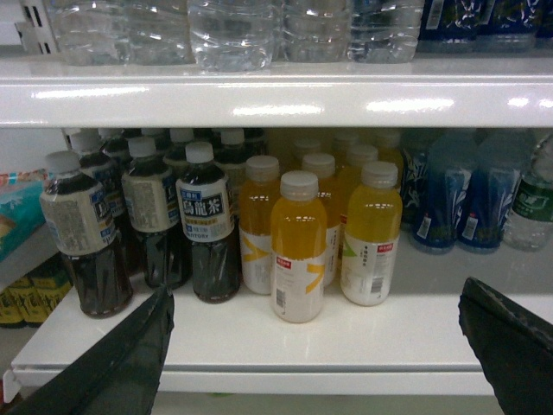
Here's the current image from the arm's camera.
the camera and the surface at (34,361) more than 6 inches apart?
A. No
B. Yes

B

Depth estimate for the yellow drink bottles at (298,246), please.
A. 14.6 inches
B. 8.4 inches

A

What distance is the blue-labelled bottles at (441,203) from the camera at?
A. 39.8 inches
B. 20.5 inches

B

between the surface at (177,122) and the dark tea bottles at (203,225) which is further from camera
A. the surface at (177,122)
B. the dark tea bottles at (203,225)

B

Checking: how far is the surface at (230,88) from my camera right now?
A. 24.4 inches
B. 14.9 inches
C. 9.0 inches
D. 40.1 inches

C

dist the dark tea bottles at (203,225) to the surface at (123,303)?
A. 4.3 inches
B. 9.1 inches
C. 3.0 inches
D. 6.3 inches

D

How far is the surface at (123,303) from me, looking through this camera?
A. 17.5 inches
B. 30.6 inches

A

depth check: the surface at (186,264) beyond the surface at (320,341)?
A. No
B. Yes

B

